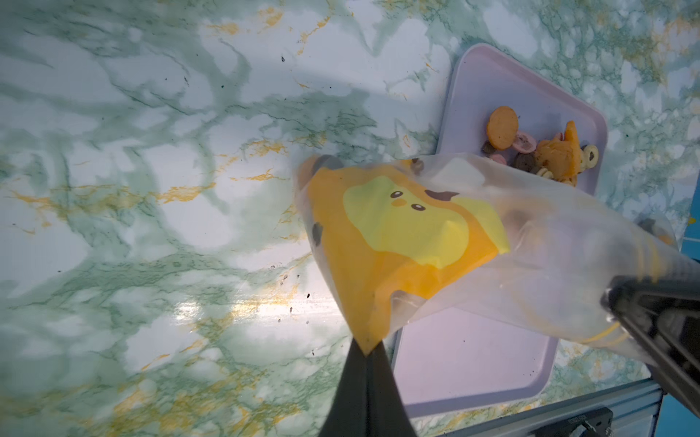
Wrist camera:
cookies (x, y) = 541,150
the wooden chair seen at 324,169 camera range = Not found.
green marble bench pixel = 150,189
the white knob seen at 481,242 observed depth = Not visible.
